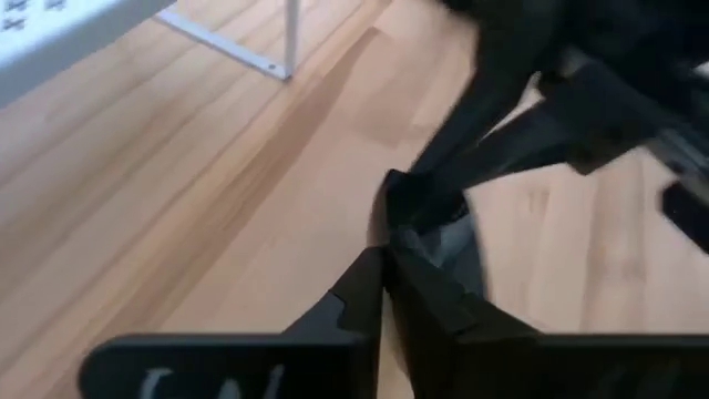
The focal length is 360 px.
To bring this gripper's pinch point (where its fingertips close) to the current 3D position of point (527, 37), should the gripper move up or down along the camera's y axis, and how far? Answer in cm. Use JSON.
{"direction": "up", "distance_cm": 7.6}

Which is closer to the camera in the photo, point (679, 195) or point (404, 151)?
point (679, 195)

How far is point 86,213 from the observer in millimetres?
235

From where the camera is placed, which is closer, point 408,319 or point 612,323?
point 408,319

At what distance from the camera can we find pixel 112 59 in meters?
0.313

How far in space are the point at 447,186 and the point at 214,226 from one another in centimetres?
17.8

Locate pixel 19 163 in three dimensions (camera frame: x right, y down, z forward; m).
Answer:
(-0.232, -0.028, 0.244)

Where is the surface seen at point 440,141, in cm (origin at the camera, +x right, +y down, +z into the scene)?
(3.1, -2.3, 13.5)

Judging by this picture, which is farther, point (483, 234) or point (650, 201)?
point (650, 201)

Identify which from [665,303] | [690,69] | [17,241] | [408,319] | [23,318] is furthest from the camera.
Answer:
[665,303]

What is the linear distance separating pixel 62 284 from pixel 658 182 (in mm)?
527

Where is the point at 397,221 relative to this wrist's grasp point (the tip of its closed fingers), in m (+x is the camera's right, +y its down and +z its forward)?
(0.003, -0.013, 0.012)

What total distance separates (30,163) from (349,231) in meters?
0.227

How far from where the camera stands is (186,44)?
13.45 inches

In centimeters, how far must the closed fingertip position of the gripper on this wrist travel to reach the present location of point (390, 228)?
1.4

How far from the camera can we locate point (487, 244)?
0.944 feet

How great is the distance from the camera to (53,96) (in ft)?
0.913

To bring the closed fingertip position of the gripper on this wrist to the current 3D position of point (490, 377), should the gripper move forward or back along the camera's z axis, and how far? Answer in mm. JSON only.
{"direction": "back", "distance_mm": 65}

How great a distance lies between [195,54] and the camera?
1.104 ft

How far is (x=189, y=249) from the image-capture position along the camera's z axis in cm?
23.6

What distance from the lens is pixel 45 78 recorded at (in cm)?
12.6

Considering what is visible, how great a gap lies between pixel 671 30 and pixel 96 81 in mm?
368

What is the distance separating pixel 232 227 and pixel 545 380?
0.240 m

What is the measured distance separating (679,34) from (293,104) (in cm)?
27.1

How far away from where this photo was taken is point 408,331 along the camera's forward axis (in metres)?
0.086

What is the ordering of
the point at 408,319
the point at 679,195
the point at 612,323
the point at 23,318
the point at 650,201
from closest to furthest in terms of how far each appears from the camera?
the point at 408,319 → the point at 679,195 → the point at 23,318 → the point at 612,323 → the point at 650,201

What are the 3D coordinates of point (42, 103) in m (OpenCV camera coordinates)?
(-0.242, -0.077, 0.273)
